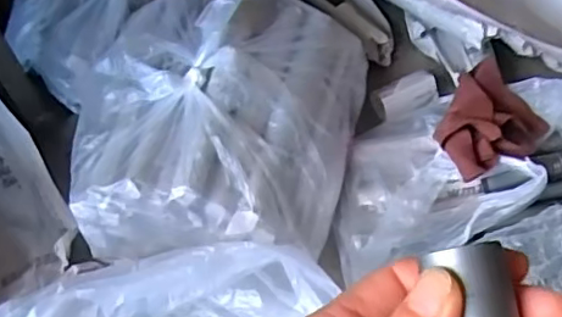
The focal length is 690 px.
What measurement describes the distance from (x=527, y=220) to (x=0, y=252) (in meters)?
0.539

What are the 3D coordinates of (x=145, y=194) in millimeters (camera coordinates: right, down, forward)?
(-127, 34, 649)

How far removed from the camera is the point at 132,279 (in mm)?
591

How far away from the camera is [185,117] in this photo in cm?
68.0

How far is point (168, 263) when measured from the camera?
1.964ft

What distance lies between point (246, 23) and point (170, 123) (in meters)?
0.136

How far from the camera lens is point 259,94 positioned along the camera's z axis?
0.697m

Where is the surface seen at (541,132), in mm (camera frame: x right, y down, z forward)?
(276, -28, 731)

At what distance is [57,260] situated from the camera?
0.728m

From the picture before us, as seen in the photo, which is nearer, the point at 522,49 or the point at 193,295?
the point at 193,295

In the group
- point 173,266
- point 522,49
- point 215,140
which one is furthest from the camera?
point 522,49

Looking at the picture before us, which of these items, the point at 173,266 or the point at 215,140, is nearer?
the point at 173,266

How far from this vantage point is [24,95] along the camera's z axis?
2.553ft

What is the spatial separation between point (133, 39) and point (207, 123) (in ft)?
0.506

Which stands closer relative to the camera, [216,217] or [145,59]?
[216,217]

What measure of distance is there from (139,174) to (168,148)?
0.125 ft

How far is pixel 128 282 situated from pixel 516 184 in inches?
15.18

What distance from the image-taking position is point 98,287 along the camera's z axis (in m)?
0.586

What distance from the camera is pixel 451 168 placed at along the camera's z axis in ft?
2.345

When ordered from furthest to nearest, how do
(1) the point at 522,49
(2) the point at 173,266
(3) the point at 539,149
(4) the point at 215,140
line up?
(1) the point at 522,49, (3) the point at 539,149, (4) the point at 215,140, (2) the point at 173,266

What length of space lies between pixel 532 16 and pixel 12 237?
638 mm

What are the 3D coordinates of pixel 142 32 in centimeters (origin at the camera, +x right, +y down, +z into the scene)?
(-15.1, -13.7, 75.8)

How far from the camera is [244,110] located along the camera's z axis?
0.689 m
